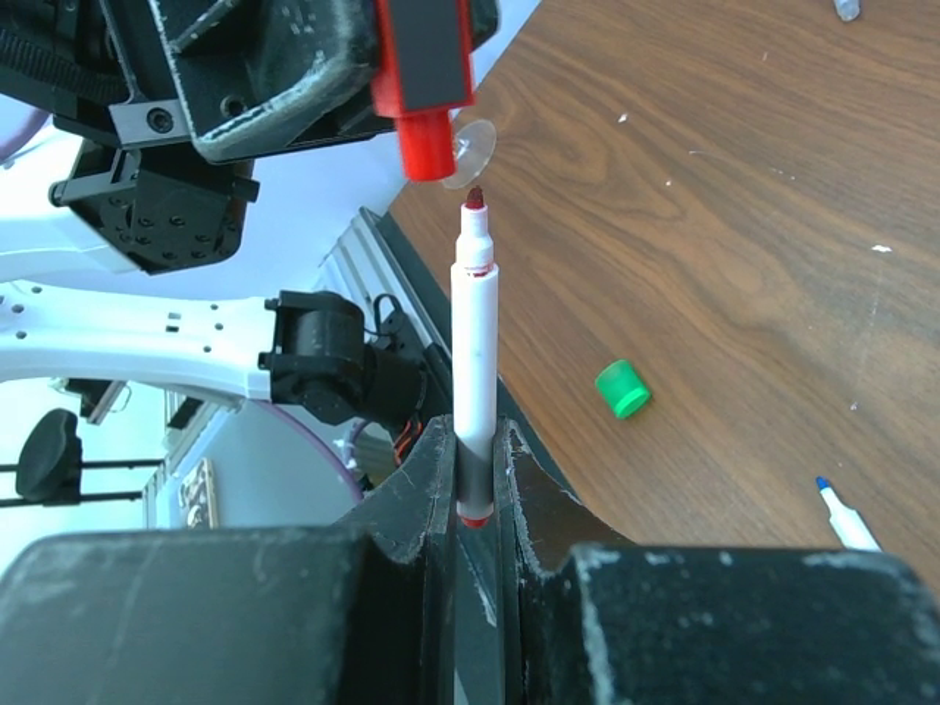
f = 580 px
- Measure the width of the green cap from the image.
- 2.7cm
- how far away is the green cap @ (x=623, y=391) from the blue-tipped pen @ (x=846, y=516)
- 13.9cm
- What is the depth value of the blue-tipped pen?
- 27.7cm
